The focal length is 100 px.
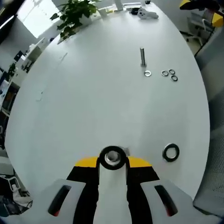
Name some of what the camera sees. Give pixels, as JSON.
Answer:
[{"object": "threaded stud", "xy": [112, 158]}]

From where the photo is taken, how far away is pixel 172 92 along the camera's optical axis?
194mm

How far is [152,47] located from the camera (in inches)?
10.26

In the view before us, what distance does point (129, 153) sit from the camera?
0.180m

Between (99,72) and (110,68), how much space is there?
1.36 inches

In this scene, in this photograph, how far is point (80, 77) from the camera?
0.303 meters

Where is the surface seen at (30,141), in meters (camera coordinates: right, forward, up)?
(-0.333, 0.287, -0.121)

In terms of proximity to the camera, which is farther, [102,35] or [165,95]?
[102,35]

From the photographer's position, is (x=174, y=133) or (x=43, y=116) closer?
(x=174, y=133)

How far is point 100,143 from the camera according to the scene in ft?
0.675

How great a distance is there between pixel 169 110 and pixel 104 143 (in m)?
0.158

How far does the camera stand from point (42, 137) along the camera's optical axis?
0.268 metres

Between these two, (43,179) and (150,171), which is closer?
(150,171)

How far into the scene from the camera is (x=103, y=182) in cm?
17.2

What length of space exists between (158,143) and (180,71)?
20.1cm

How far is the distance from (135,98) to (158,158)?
138 millimetres

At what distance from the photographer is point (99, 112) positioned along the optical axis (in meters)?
0.232

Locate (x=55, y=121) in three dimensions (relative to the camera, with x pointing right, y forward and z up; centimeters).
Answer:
(-17.4, 27.0, -2.9)
